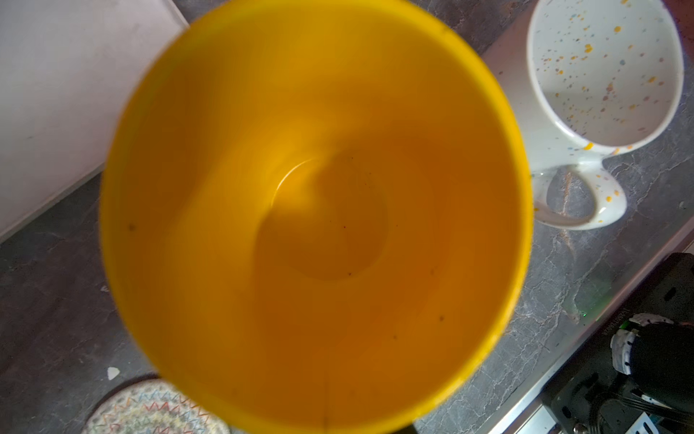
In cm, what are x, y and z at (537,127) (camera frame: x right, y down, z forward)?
(9.8, -4.1, 12.4)

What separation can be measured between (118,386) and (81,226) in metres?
0.12

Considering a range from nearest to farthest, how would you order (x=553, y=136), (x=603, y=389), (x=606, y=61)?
(x=553, y=136) → (x=606, y=61) → (x=603, y=389)

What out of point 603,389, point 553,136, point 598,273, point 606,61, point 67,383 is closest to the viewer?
point 553,136

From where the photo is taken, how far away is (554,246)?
232 mm

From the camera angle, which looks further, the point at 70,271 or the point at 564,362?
the point at 564,362

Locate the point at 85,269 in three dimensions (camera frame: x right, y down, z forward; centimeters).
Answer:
(-20.0, 3.9, 18.8)

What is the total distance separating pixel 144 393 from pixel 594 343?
380mm

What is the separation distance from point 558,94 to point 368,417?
0.24 metres

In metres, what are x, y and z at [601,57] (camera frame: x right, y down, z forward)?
(0.159, -0.091, 0.152)

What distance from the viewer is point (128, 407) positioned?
18.1cm

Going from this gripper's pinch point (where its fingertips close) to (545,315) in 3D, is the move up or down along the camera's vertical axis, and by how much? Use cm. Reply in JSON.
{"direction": "down", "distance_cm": 3.6}

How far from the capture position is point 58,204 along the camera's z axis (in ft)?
0.62

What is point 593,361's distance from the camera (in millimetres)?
217

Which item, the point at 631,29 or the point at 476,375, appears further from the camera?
the point at 476,375

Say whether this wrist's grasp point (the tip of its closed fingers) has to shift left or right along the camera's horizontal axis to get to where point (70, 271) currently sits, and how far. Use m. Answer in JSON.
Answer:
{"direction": "left", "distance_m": 0.209}

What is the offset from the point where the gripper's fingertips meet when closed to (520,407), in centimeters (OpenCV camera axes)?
(15.9, 11.1, 12.6)

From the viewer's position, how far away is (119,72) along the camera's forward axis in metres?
0.19

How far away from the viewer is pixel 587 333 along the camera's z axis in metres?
0.23

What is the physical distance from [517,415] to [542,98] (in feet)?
0.82

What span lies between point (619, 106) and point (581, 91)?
29 millimetres

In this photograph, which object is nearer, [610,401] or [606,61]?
[606,61]

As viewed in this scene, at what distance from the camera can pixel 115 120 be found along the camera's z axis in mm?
192

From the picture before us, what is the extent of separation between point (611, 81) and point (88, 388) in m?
0.41

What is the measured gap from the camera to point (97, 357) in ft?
0.61

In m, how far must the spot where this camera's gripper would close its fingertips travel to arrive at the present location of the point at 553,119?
0.14

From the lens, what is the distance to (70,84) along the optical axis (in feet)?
0.62
